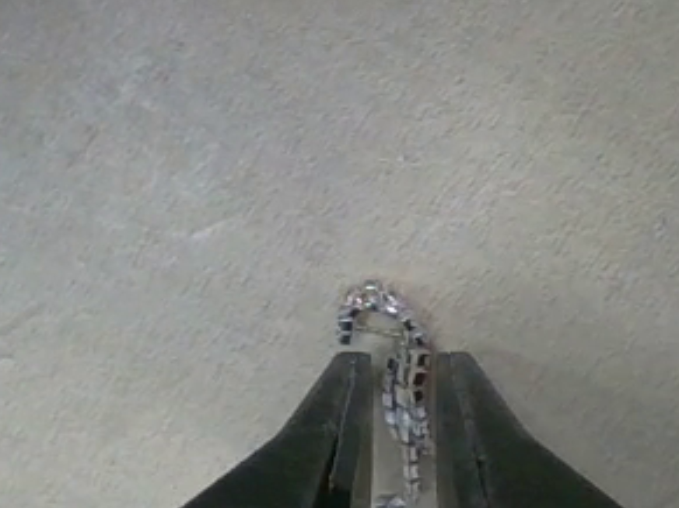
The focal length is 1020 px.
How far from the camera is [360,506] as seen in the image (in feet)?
0.372

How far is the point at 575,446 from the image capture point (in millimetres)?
156

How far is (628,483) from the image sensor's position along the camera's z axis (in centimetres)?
15.6

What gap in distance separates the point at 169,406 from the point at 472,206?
0.059 metres

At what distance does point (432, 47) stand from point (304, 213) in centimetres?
3.1

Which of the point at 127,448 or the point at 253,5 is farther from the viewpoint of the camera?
the point at 127,448

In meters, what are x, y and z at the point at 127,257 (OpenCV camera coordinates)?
(-0.033, 0.001, 0.160)

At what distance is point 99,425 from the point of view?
0.170m

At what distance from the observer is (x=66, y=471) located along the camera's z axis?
17.3 cm

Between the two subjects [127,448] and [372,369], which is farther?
[127,448]

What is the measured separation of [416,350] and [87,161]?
0.189ft

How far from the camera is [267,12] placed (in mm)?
146

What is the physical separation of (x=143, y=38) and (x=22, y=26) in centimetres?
1.8

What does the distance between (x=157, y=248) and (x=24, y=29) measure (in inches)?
1.48

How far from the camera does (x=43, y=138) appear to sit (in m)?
0.157

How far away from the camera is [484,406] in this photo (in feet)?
0.383

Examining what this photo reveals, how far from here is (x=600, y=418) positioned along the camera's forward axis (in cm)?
15.4

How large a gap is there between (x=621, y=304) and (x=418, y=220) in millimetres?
33

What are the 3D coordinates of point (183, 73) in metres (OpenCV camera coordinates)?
(-0.023, -0.026, 0.151)

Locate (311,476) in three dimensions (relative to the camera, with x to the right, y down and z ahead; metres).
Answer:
(-0.002, 0.021, 0.095)
